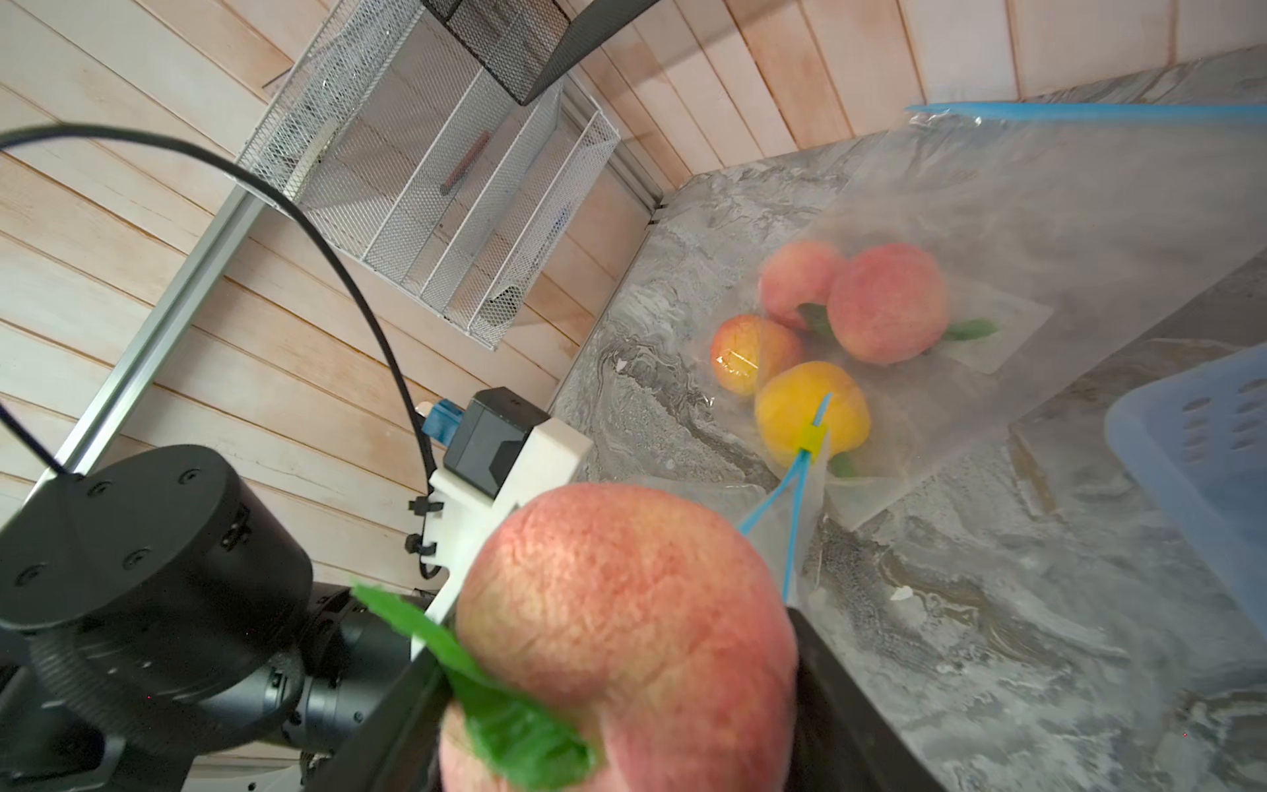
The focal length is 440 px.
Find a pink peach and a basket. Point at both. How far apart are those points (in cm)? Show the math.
Pink peach: pixel (622, 612), depth ~ 7.1 cm
Basket: pixel (442, 179), depth ~ 56.9 cm
Offset in the image plane ~ 35.7 cm
Depth offset = 56.9 - 7.1 = 49.8 cm
Distance = sqrt(offset in the image plane**2 + depth offset**2) = sqrt(35.7**2 + 49.8**2) = 61.3 cm
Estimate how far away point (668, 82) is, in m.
0.545
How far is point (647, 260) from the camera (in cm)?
68.0
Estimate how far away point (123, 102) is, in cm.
45.8
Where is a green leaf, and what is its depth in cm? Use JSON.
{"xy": [965, 331], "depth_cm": 31.1}
